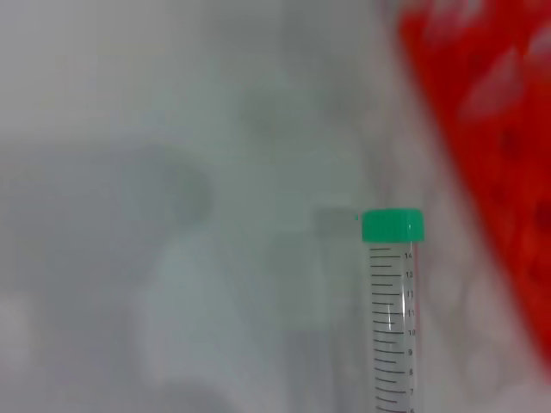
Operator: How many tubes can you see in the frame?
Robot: There is one tube.
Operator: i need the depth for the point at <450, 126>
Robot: Looks like 8.3 inches.
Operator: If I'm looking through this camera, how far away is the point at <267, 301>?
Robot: Approximately 7.0 inches.
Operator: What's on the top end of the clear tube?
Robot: A green cap
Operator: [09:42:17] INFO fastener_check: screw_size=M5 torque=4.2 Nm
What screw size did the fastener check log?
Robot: M5
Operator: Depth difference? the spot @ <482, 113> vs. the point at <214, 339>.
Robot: It's 1.3 inches farther away.
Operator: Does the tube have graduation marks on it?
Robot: Yes, black ones
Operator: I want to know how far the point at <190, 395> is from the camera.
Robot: 6.5 inches, roughly.
